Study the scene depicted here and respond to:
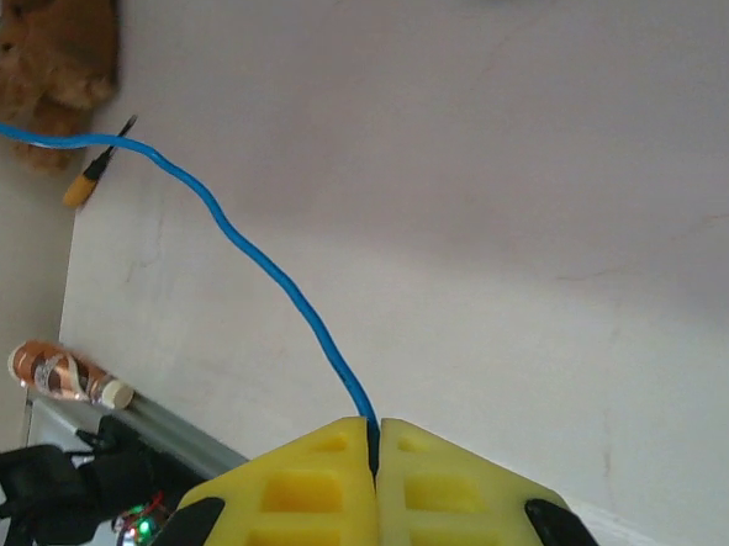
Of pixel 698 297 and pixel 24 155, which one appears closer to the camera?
pixel 698 297

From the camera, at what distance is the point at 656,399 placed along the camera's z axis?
26.3cm

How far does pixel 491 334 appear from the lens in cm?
31.8

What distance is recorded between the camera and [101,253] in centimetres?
60.4

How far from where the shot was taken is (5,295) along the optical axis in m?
0.656

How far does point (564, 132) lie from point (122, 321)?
512mm

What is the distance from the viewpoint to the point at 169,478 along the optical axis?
1.635 ft

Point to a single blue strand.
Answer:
[274, 276]

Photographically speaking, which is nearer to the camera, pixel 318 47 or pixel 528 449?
pixel 528 449

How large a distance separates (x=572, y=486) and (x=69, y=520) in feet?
1.352

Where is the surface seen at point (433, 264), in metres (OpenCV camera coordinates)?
(0.049, -0.006, 0.344)

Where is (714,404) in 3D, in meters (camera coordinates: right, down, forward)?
(0.182, 0.069, 0.248)

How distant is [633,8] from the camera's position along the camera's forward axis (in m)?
0.277

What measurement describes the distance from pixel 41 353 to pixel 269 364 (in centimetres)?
35.1

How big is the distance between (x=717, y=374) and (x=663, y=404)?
0.031 m

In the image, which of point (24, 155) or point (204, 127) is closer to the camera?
point (204, 127)

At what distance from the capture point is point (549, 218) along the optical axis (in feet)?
0.982

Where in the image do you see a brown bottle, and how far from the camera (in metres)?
[63,374], 0.574 metres

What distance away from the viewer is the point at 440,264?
0.340 m
